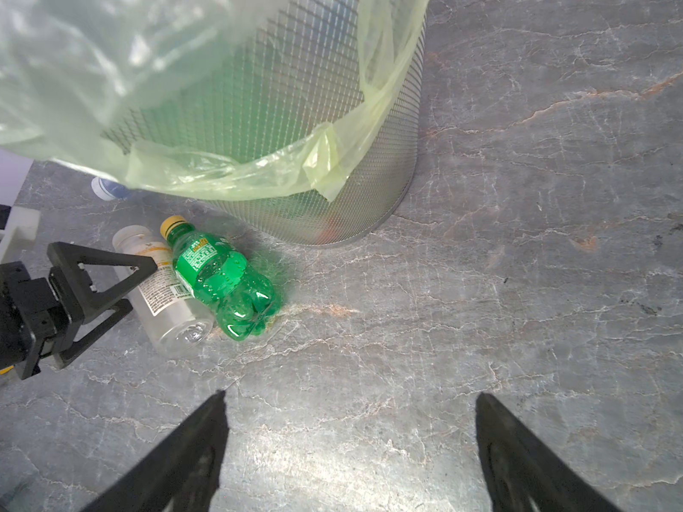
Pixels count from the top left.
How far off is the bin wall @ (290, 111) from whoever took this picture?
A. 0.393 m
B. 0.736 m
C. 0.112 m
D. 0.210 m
C.
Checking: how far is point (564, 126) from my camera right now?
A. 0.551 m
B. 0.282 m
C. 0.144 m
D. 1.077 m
B.
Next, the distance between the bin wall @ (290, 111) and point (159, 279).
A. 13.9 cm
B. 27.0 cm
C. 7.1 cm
B.
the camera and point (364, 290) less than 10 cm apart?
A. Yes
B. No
B.
